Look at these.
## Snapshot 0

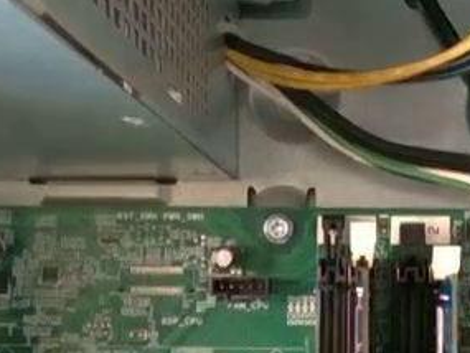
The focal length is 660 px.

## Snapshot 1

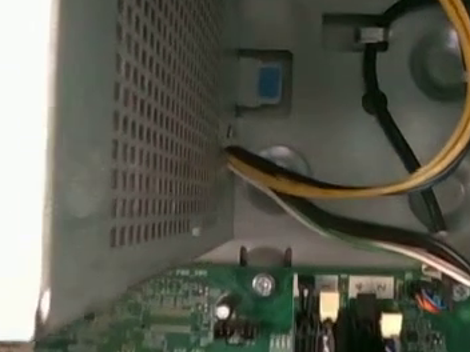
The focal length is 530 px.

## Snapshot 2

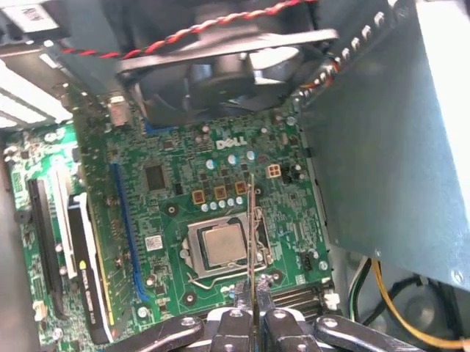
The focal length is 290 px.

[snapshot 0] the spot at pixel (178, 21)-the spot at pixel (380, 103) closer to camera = the spot at pixel (178, 21)
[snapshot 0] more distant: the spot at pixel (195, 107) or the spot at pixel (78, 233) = the spot at pixel (78, 233)
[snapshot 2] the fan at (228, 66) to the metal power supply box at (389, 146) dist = 0.10m
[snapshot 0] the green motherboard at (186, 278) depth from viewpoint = 0.19m
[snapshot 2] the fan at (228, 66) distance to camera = 0.14m
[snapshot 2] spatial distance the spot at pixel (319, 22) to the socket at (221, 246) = 0.18m
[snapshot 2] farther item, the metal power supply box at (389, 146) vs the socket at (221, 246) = the socket
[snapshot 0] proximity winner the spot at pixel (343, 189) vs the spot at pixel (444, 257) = the spot at pixel (444, 257)
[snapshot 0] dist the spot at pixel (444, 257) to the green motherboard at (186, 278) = 0.07m
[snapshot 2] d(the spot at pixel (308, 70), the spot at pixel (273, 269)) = 0.17m
